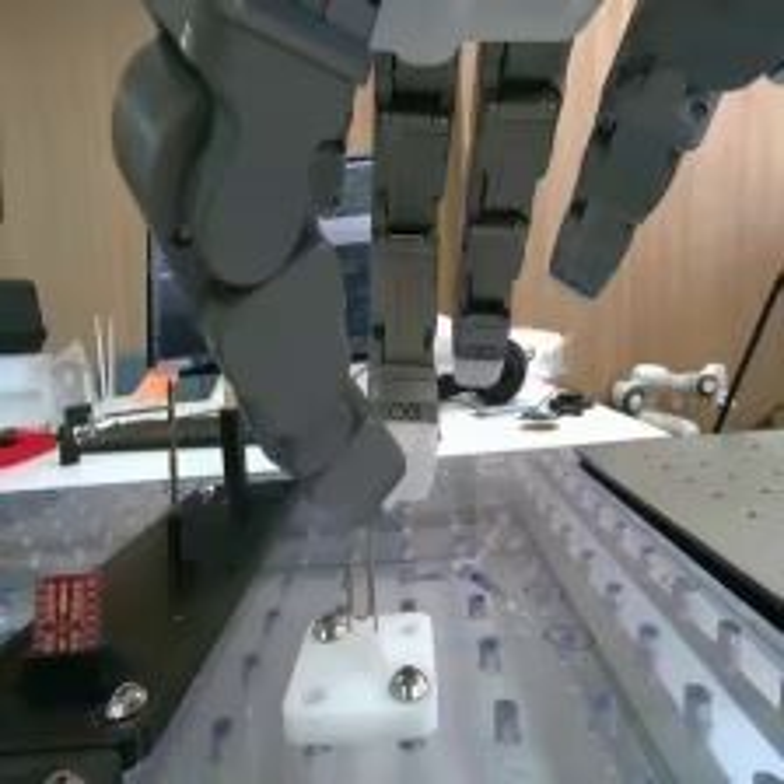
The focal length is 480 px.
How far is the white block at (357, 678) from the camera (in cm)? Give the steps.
Actual size: about 2.7 cm
Edges: (352, 634), (364, 741)
Apparent size = sqrt((364 - 352)^2 + (741 - 634)^2) = 108 px
Distance = focal length * actual size / apparent size = 480 * 2.7 / 108 = 12.0 cm
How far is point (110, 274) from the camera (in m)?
2.652
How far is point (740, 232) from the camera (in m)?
2.532
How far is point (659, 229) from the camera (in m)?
2.498
